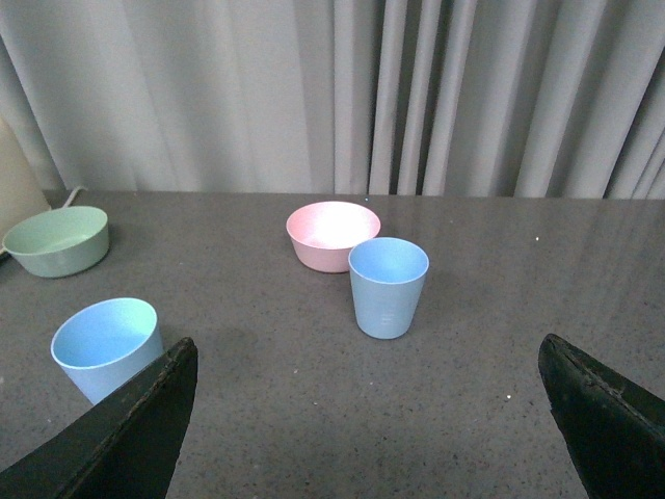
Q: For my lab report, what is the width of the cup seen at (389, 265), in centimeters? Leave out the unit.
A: 6.6
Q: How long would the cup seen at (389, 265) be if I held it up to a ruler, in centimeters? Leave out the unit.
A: 10.3
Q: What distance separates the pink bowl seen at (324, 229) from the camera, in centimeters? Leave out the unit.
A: 57.8
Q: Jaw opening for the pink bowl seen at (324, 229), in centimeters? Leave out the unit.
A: 10.5
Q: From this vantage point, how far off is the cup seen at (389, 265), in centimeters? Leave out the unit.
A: 43.6
